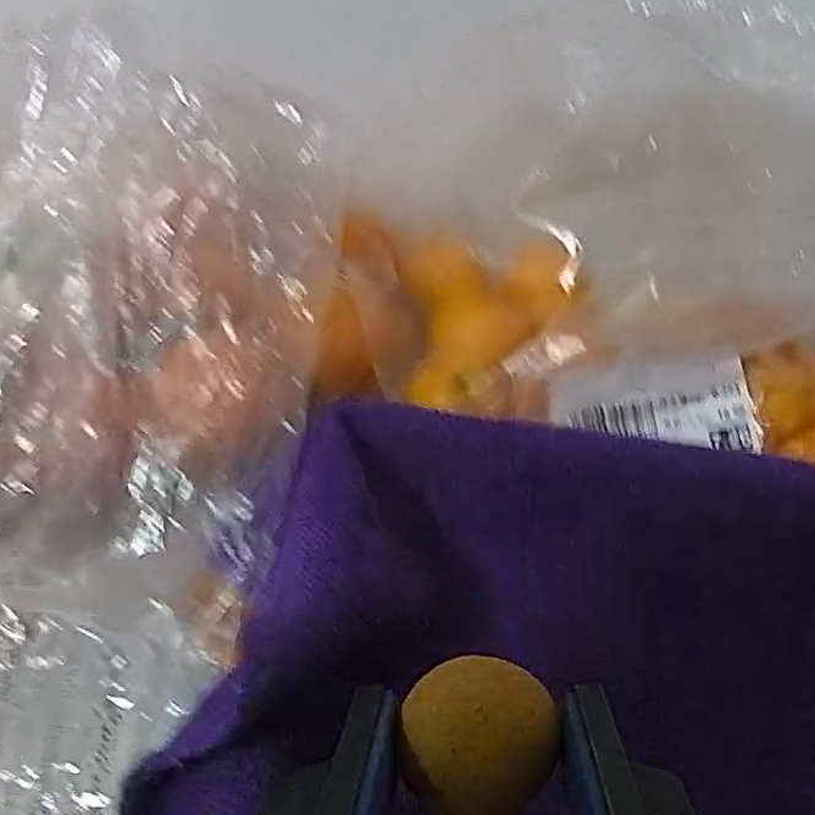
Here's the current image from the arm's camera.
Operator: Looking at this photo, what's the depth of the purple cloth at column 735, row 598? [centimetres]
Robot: 19 cm
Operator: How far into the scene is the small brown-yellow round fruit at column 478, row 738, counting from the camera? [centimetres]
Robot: 11 cm
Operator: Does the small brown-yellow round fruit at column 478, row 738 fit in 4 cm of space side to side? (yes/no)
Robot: yes
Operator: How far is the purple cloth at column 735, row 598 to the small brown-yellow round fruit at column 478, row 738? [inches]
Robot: 4 in
